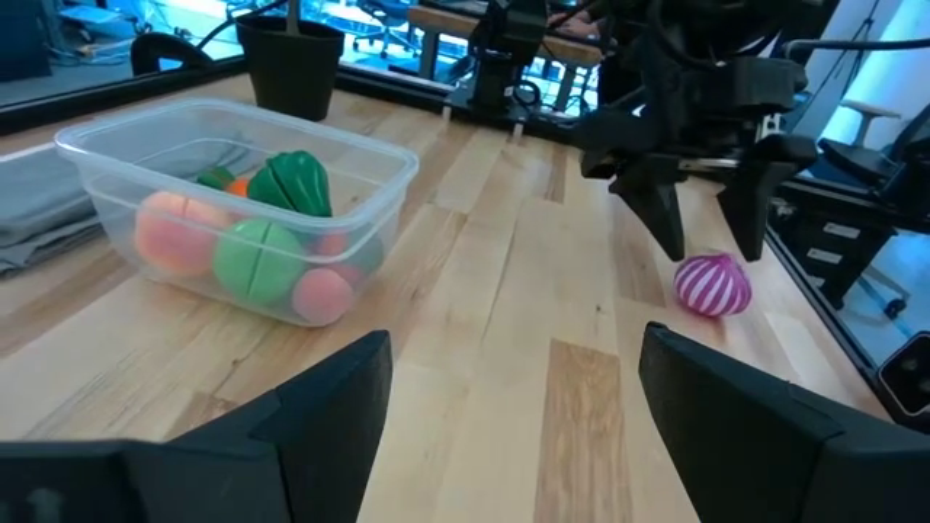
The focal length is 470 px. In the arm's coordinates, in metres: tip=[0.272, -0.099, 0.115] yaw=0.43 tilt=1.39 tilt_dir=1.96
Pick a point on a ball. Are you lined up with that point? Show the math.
Ball: at (712, 284)
Going straight down, the gripper lands: below the picture
Error right in the picture ≈ 0.198 m
Error up in the picture ≈ 0.215 m
Picture right, in the arm's axes = (cos(yaw), sin(yaw)) = (cos(0.43), sin(0.43)) = (0.909, 0.417)
Picture up, in the arm's axes = (-sin(yaw), cos(yaw)) = (-0.417, 0.909)
Move = error right · picture right + error up · picture up = 0.198 · (0.909, 0.417) + 0.215 · (-0.417, 0.909) = (0.090, 0.278) m
Goal = tip + move = (0.272, -0.099) + (0.090, 0.278) = (0.362, 0.179) m
Distance to move = √(0.090² + 0.278²) = 0.292 m
Lined up (within 0.02 m)? 0.292 ≥ 0.02, so no
